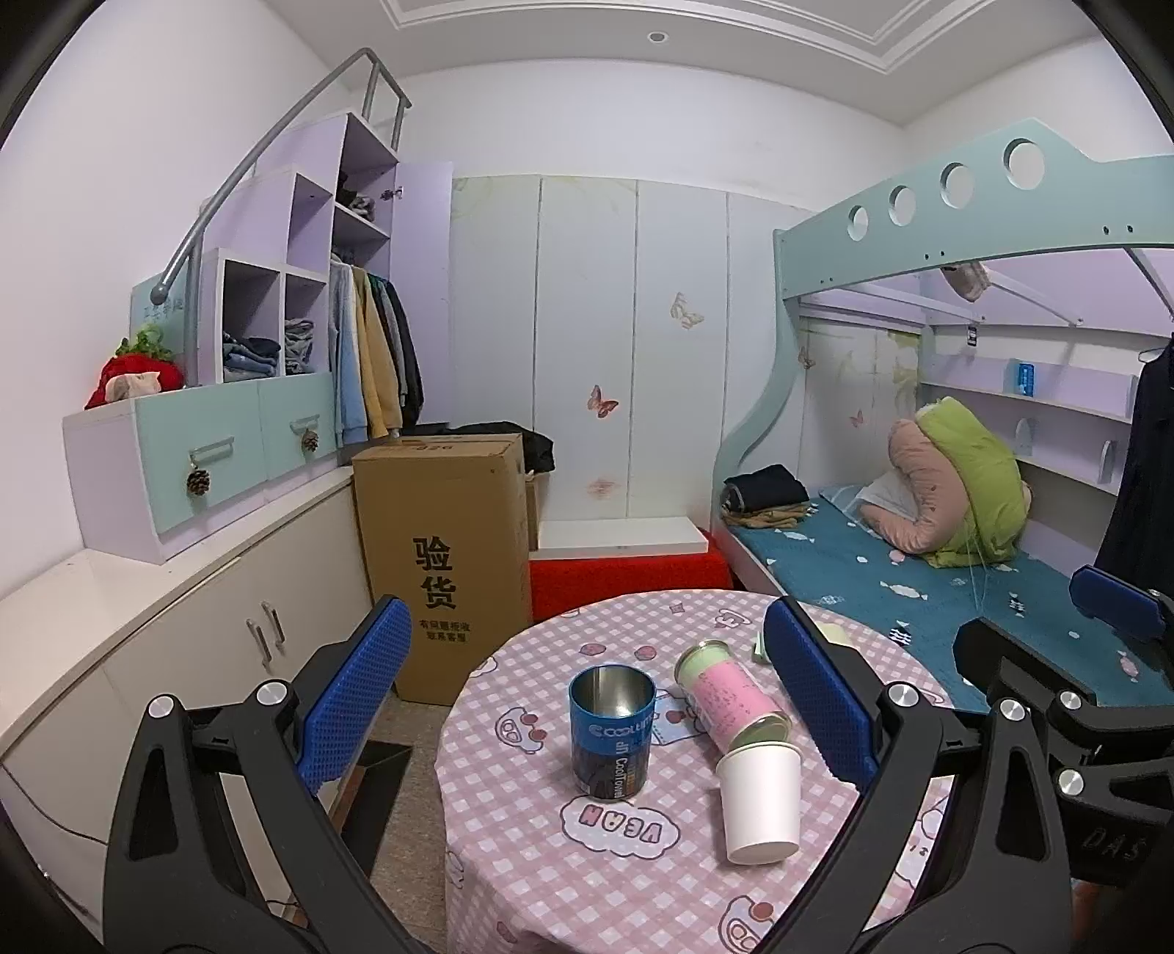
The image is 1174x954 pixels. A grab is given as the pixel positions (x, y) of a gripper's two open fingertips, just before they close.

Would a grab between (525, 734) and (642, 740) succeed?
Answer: No

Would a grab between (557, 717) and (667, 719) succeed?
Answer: Yes

